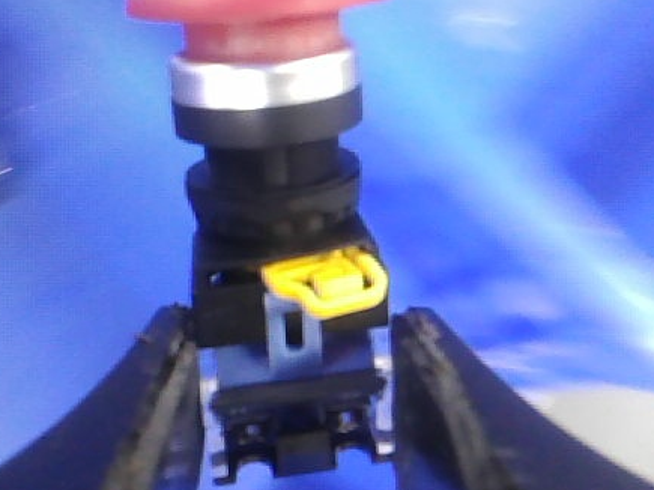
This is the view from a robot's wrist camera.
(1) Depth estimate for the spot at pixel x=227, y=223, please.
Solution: ~11.4 cm.
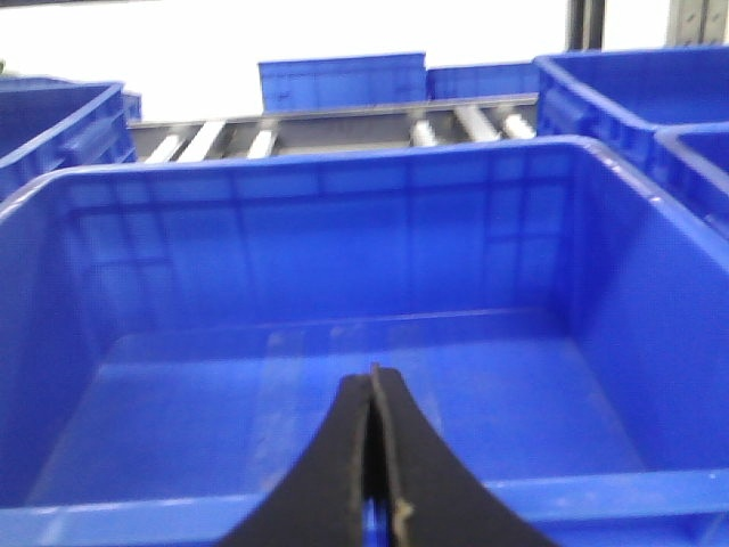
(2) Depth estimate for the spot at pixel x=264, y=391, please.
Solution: ~42.6 cm.
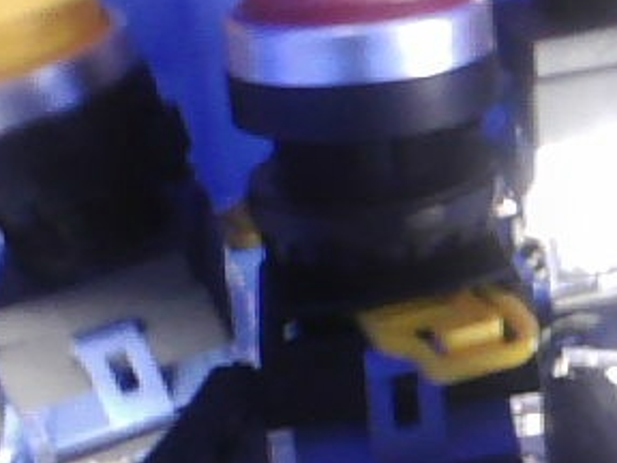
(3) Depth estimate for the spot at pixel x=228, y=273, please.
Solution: ~13.5 cm.
